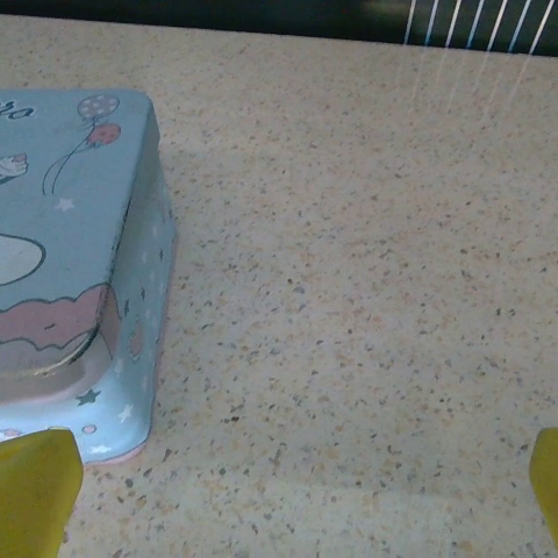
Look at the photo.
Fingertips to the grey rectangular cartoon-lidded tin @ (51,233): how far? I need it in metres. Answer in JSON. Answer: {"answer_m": 0.097}
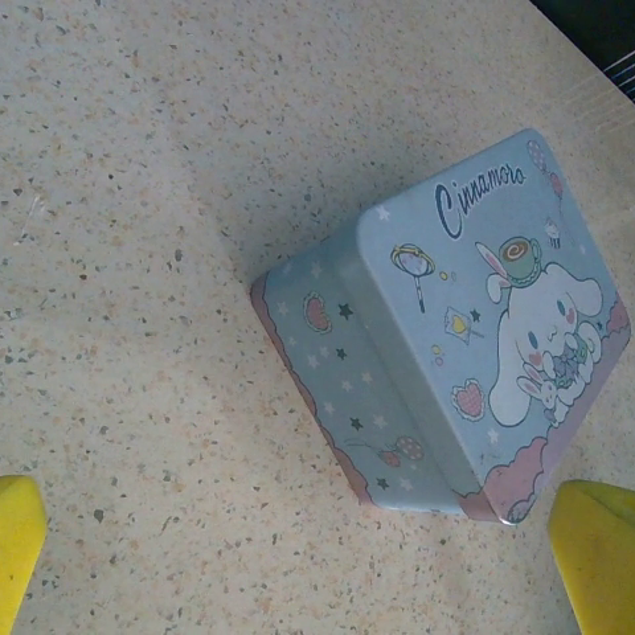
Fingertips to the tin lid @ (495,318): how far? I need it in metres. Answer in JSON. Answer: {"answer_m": 0.147}
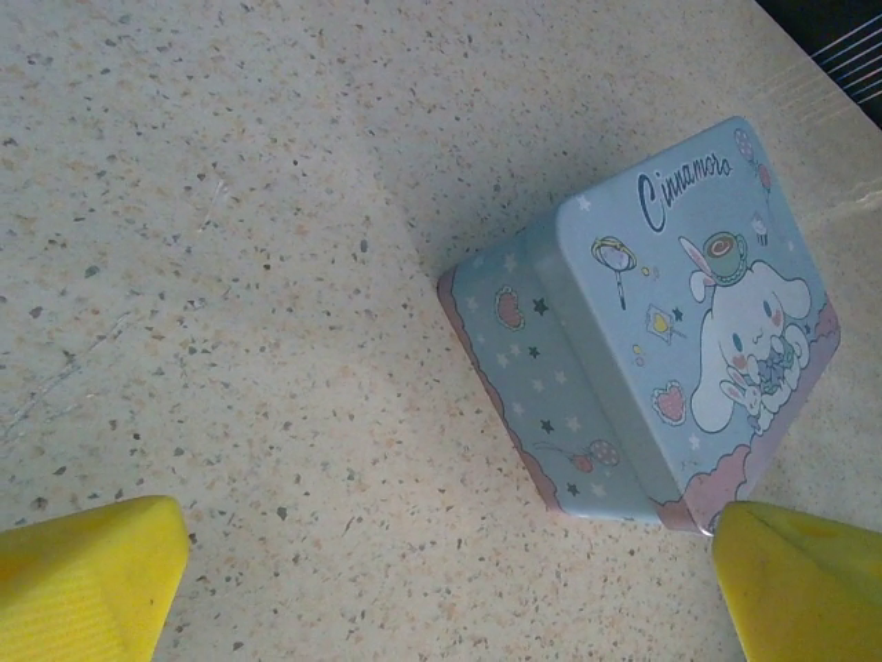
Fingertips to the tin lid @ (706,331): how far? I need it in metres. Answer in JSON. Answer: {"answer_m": 0.156}
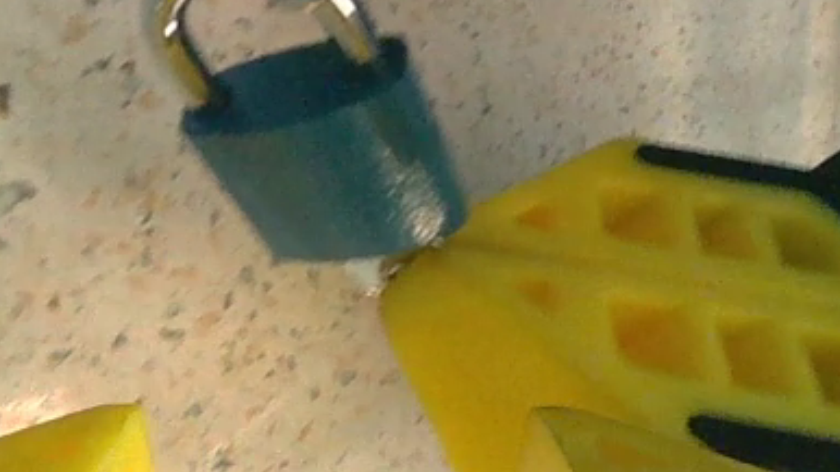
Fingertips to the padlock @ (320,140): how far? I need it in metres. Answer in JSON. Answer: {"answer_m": 0.036}
